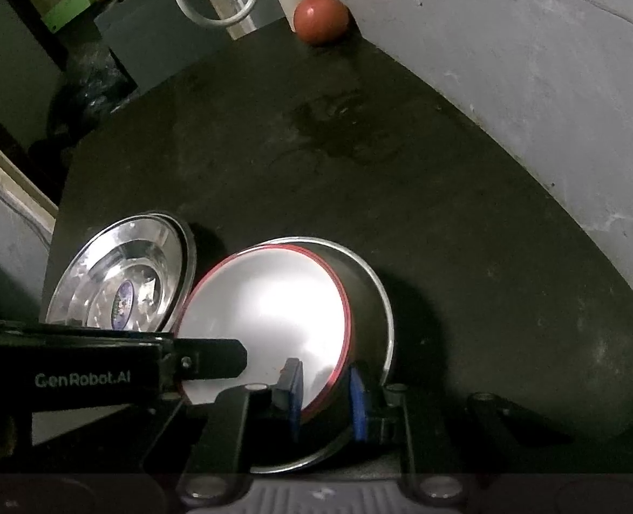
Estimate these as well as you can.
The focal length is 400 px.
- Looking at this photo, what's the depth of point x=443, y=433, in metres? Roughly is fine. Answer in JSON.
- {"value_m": 0.07}
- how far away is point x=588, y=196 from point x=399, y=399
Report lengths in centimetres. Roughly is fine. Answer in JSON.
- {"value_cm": 20}
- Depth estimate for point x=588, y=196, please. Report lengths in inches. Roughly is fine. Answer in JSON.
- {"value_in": 8}
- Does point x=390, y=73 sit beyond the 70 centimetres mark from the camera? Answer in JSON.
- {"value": false}
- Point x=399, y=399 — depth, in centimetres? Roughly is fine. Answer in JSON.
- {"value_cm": 10}
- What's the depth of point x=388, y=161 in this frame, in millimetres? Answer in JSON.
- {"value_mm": 314}
